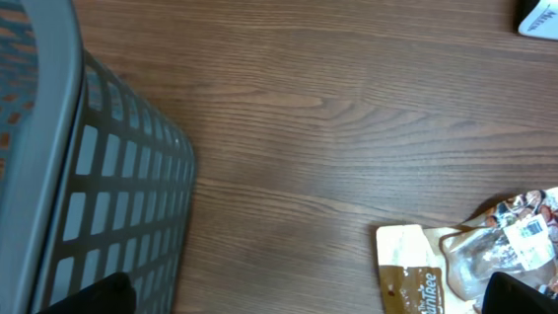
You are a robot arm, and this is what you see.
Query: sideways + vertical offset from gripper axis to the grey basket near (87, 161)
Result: Left: 11.0 cm, then up: 0.6 cm
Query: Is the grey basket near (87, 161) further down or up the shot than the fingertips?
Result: Up
